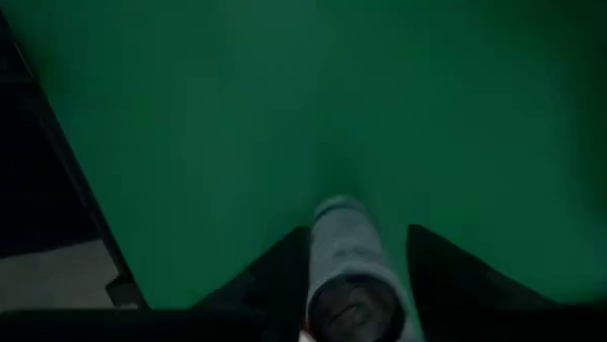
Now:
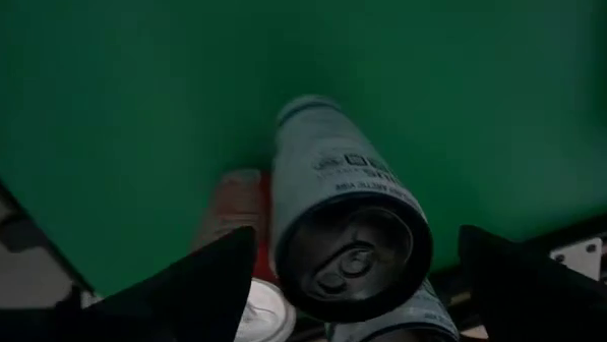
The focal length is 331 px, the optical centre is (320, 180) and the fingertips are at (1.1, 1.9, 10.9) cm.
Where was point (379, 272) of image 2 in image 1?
[373, 325]
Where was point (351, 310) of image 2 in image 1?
out of view
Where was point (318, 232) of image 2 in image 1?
[336, 291]
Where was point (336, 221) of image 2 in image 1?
[346, 285]
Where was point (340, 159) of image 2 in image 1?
[349, 250]
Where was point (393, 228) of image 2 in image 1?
[380, 296]
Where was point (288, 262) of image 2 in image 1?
[315, 312]
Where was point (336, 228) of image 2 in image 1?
[346, 289]
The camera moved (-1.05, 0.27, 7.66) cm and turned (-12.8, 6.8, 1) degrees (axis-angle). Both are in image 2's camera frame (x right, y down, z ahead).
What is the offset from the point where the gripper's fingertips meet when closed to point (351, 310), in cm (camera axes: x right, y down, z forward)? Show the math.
Same point in image 1: out of view, so can't triangulate
Estimated depth ≈ 11.7 cm
Right of the camera = (x - centre x) × depth / focal length = (351 - 320) × 11.7 / 331 = 1.1 cm
Down from the camera = (y - centre y) × depth / focal length = (310 - 180) × 11.7 / 331 = 4.6 cm
From the fingertips = (right, down, depth) - fingertips = (1.1, 4.6, 11.7) - (1.1, 1.9, 10.9) = (0.0, 2.7, 0.8) cm
Between the fingers? no
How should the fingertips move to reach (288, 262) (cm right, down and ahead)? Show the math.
Same point in image 1: (315, 312)
Lens distortion: small
Corrected for the turn = (315, 312) rotated by (12.8, -6.8, -1) degrees = (278, 233)
Parallax in y = 233 - 262 = -29 px
Pixels from centre = 233 - 180 = 53 px
Depth = (focal length × move down - pixels from centre × move ahead) / parallax = (331 × 0.27 - 53 × 7.66) / (-29) = (89.37 - 405.98) / (-29) = -316.61 / (-29) = 10.9 cm
Right of the camera = (x - centre x) × depth / focal length = (288 - 320) × 10.9 / 331 = -1.1 cm
Down from the camera = (y - centre y) × depth / focal length = (262 - 180) × 10.9 / 331 = 2.7 cm
From the fingertips = (right, down, depth) - fingertips = (-1.1, 2.7, 10.9) - (1.1, 1.9, 10.9) = (-2.2, 0.8, 0.0) cm
Between the fingers? maybe
